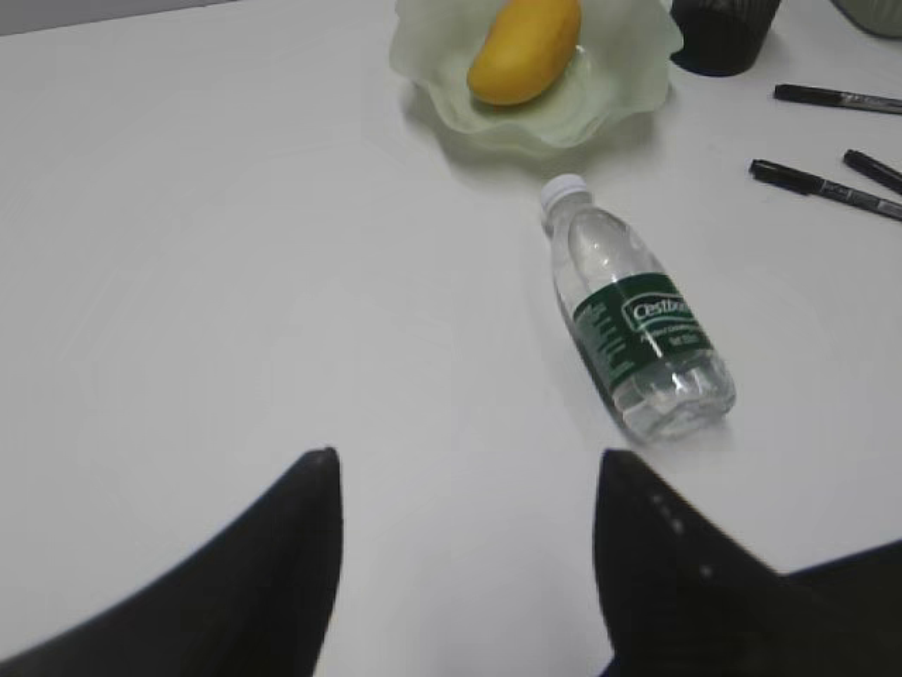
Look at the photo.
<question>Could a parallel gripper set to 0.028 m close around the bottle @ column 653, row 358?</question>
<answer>no</answer>
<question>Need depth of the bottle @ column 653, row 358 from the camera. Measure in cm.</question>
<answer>34.9 cm</answer>
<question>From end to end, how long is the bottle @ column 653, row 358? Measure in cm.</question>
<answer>17.2 cm</answer>
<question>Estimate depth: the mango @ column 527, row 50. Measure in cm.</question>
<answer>50.1 cm</answer>
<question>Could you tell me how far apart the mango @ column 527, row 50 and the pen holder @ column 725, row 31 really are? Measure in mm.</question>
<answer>157 mm</answer>
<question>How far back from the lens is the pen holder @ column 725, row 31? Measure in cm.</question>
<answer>53.0 cm</answer>
